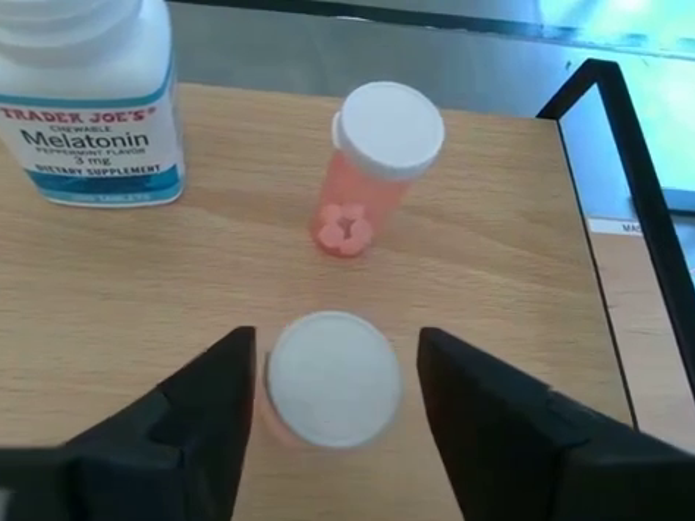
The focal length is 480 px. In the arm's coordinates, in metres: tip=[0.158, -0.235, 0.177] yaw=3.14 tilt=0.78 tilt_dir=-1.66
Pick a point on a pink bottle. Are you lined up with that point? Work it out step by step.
Pink bottle: at (386, 119)
Where the gripper would land, going straight down: (348, 343)
Offset right in the picture ≈ 0.009 m
Offset up in the picture ≈ 0.052 m
Picture right, in the arm's axes = (cos(yaw), sin(yaw)) = (cos(3.14), sin(3.14)) = (-1.000, 0.002)
Picture up, in the arm's axes = (-sin(yaw), cos(yaw)) = (-0.002, -1.000)
Move = offset right · picture right + offset up · picture up = 0.009 · (-1.000, 0.002) + 0.052 · (-0.002, -1.000) = (-0.009, -0.052) m
New position = tip + move = (0.158, -0.235) + (-0.009, -0.052) = (0.149, -0.287) m
Distance to move = √((-0.009)² + (-0.052)²) = 0.053 m
Lined up (within 0.02 m)? 0.053 ≥ 0.02, so no
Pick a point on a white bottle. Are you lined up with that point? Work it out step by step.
White bottle: at (63, 60)
Where the gripper would land, going straight down: (348, 343)
Offset right in the picture ≈ -0.068 m
Offset up in the picture ≈ 0.061 m
Picture right, in the arm's axes = (cos(yaw), sin(yaw)) = (cos(3.14), sin(3.14)) = (-1.000, 0.002)
Picture up, in the arm's axes = (-sin(yaw), cos(yaw)) = (-0.002, -1.000)
Move = offset right · picture right + offset up · picture up = -0.068 · (-1.000, 0.002) + 0.061 · (-0.002, -1.000) = (0.068, -0.061) m
New position = tip + move = (0.158, -0.235) + (0.068, -0.061) = (0.226, -0.296) m
Distance to move = √(0.068² + (-0.061)²) = 0.091 m
Lined up (within 0.02 m)? 0.091 ≥ 0.02, so no
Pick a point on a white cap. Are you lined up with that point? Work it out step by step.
White cap: at (332, 372)
Where the gripper would land, going straight down: (348, 343)
Offset right in the picture ≈ -0.006 m
Offset up in the picture ≈ -0.010 m
Picture right, in the arm's axes = (cos(yaw), sin(yaw)) = (cos(3.14), sin(3.14)) = (-1.000, 0.002)
Picture up, in the arm's axes = (-sin(yaw), cos(yaw)) = (-0.002, -1.000)
Move = offset right · picture right + offset up · picture up = -0.006 · (-1.000, 0.002) + (-0.010) · (-0.002, -1.000) = (0.006, 0.010) m
New position = tip + move = (0.158, -0.235) + (0.006, 0.010) = (0.164, -0.225) m
Distance to move = √(0.006² + 0.010²) = 0.012 m
Lined up (within 0.02 m)? 0.012 < 0.02, so yes
